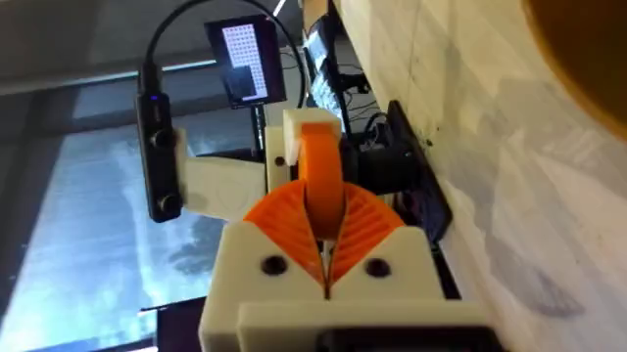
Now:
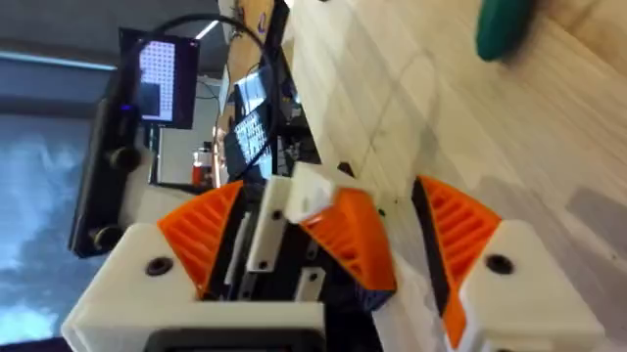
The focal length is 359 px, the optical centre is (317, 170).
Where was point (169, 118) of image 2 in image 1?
[266, 95]
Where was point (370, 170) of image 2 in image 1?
[414, 102]
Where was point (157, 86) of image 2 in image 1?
[247, 67]
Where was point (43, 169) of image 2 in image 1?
hidden
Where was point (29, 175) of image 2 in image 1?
hidden
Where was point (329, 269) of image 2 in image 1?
hidden
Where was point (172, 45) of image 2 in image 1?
[251, 25]
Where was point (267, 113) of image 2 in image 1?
[328, 68]
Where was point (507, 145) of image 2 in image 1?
[517, 40]
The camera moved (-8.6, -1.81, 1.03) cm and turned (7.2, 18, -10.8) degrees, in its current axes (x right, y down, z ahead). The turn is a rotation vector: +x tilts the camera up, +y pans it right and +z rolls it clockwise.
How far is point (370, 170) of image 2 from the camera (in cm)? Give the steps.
Match in image 1: (414, 102)
Lens distortion: small
Without the rotation = (414, 102) rotated by (-7.2, -18, 10.8) degrees = (305, 158)
Shift in x = 305 − 370 = -65 px
Pixels from centre = 305 − 317 = -12 px
Depth = (focal length × move right − pixels from centre × move ahead) / shift = (359 × (-8.6) − (-12) × 1.03) / (-65) = (-3087.4 − (-12.36)) / (-65) = -3075.04 / (-65) = 47.3 cm
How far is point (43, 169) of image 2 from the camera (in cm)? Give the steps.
Match in image 1: hidden, so can't triangulate
Estimated depth ≈ 262.0 cm
